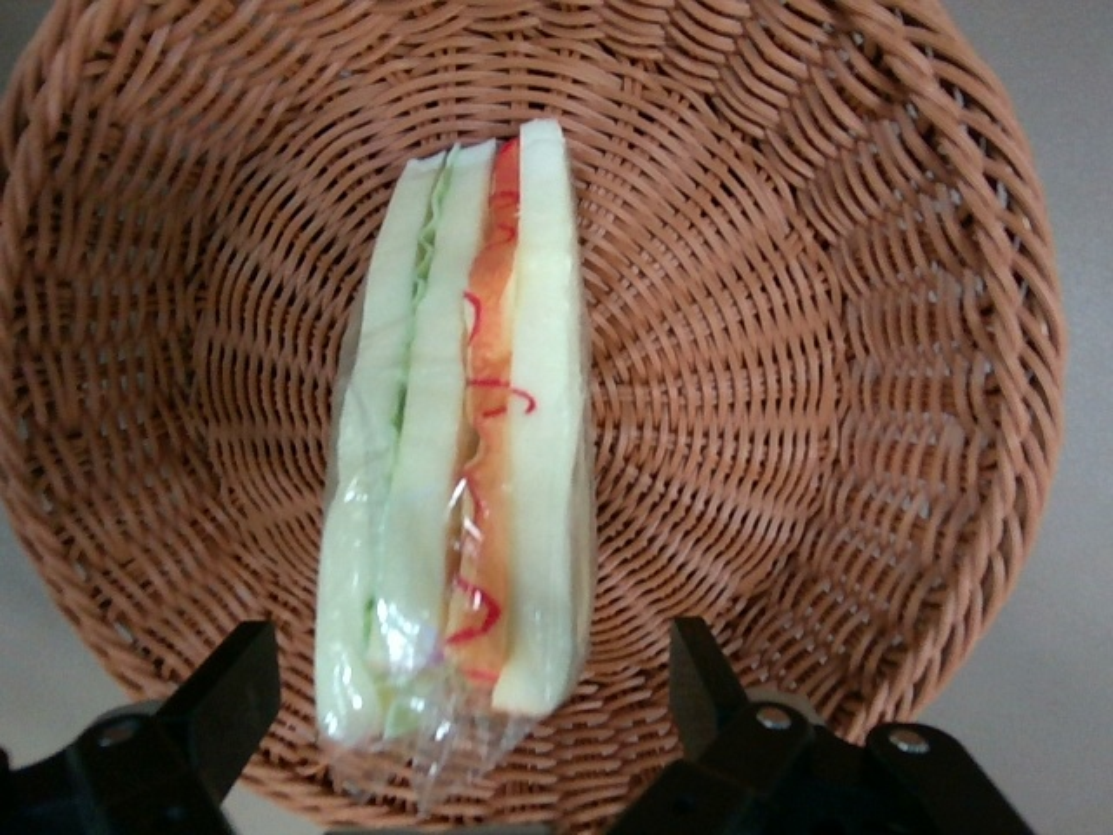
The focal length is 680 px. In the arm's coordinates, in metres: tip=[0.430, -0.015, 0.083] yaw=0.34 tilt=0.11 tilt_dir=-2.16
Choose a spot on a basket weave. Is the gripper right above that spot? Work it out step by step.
Basket weave: pixel (835, 348)
Going straight down, the gripper lands at: (511, 642)
Gap right in the picture ≈ 0.091 m
Gap up in the picture ≈ 0.063 m
Picture right, in the arm's axes = (cos(yaw), sin(yaw)) = (cos(0.34), sin(0.34)) = (0.943, 0.333)
Picture up, in the arm's axes = (-sin(yaw), cos(yaw)) = (-0.333, 0.943)
Move = gap right × picture right + gap up × picture up = 0.091 × (0.943, 0.333) + 0.063 × (-0.333, 0.943) = (0.065, 0.090) m
New position = tip + move = (0.430, -0.015) + (0.065, 0.090) = (0.495, 0.075) m
Length of the move = √(0.065² + 0.090²) = 0.111 m
Lined up (within 0.02 m)? 0.111 ≥ 0.02, so no
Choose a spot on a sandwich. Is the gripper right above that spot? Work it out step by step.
Sandwich: pixel (456, 453)
Going straight down, the gripper lands at: (511, 642)
Gap right in the picture ≈ -0.007 m
Gap up in the picture ≈ 0.052 m
Picture right, in the arm's axes = (cos(yaw), sin(yaw)) = (cos(0.34), sin(0.34)) = (0.943, 0.333)
Picture up, in the arm's axes = (-sin(yaw), cos(yaw)) = (-0.333, 0.943)
Move = gap right × picture right + gap up × picture up = -0.007 × (0.943, 0.333) + 0.052 × (-0.333, 0.943) = (-0.024, 0.047) m
New position = tip + move = (0.430, -0.015) + (-0.024, 0.047) = (0.406, 0.032) m
Length of the move = √((-0.024)² + 0.047²) = 0.053 m
Lined up (within 0.02 m)? 0.053 ≥ 0.02, so no
